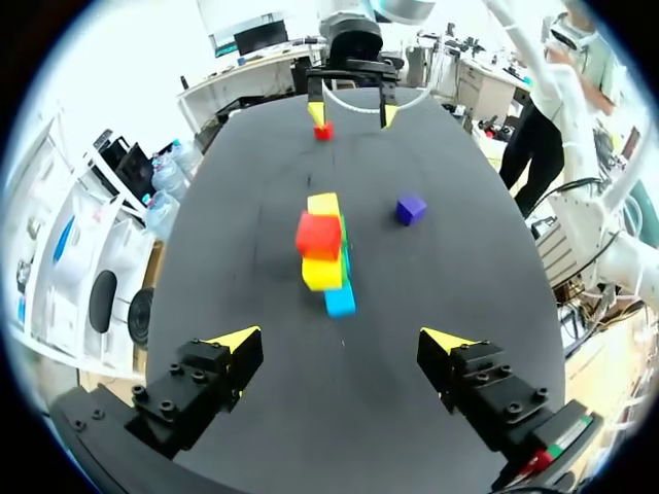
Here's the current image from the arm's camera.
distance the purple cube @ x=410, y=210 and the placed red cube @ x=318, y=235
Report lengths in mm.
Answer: Around 163 mm.
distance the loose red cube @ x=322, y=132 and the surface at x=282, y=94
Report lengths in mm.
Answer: Around 2845 mm.
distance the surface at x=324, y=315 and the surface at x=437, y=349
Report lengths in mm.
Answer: Around 189 mm.
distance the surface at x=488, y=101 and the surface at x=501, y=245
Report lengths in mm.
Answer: Around 1869 mm.
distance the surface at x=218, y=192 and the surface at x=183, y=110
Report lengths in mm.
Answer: Around 2691 mm.
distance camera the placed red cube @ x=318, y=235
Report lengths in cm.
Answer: The camera is 16.8 cm from the placed red cube @ x=318, y=235.
